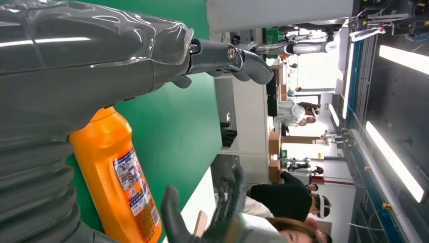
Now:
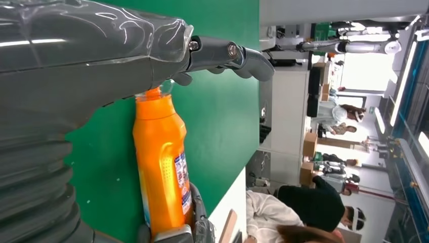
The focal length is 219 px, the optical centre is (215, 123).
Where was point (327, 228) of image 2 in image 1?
[298, 217]
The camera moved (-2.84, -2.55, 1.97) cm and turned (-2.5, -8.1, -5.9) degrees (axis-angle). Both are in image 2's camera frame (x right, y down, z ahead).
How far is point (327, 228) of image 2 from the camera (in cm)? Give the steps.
Same point in image 1: (298, 217)
Lens distortion: small
With the camera's turn undone = (298, 217) rotated by (2.5, 8.1, 5.9) degrees = (323, 221)
Disparity in y = 221 - 228 = -7 px, too small to triangulate
Depth by eye: about 189.1 cm
